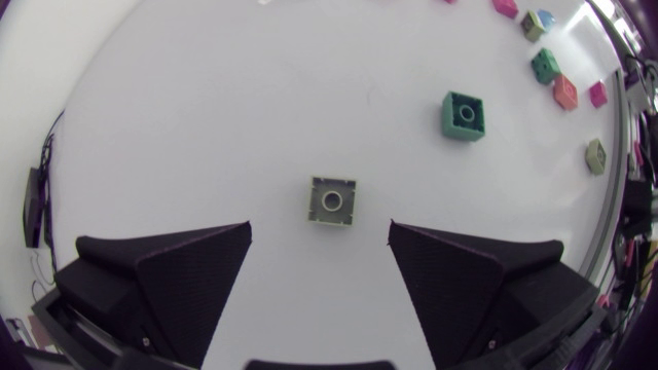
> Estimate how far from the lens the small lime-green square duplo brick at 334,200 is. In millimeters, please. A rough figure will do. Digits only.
154
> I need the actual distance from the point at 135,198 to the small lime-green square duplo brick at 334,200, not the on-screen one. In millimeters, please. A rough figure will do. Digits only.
222
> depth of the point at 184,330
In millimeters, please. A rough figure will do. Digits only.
49
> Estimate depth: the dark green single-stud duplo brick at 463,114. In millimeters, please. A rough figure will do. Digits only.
158
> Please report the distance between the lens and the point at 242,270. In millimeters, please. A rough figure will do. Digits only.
170
